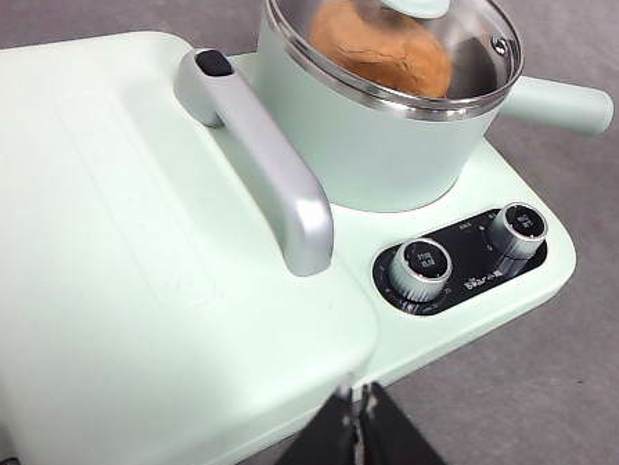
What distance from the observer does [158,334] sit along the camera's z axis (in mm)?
279

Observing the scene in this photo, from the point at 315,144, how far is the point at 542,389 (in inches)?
8.57

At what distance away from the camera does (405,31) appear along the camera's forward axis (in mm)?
367

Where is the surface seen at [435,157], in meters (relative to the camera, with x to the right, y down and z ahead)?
(0.073, -0.044, 0.360)

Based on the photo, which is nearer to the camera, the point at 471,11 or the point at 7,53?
the point at 7,53

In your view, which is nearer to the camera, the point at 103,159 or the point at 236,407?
the point at 236,407

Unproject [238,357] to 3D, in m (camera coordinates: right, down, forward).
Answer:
(-0.031, 0.055, 0.278)

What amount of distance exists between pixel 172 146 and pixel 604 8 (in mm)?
652

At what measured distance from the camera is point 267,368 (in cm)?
27.7

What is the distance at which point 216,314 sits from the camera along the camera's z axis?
11.39 inches

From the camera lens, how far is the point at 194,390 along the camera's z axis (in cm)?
26.5

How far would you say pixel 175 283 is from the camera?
296 millimetres

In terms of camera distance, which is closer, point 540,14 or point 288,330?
point 288,330

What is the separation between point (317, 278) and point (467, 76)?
17.2 centimetres

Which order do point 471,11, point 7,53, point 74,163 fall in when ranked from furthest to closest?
1. point 471,11
2. point 7,53
3. point 74,163

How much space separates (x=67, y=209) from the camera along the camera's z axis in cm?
31.1

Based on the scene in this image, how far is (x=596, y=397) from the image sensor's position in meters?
0.405

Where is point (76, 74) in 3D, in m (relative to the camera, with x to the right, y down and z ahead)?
(-0.131, -0.090, 0.373)

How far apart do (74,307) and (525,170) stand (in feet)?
1.312

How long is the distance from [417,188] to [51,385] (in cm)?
22.7

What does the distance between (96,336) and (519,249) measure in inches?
9.74

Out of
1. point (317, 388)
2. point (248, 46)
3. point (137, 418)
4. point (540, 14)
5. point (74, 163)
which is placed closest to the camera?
point (137, 418)

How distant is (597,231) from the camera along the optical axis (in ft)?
1.675
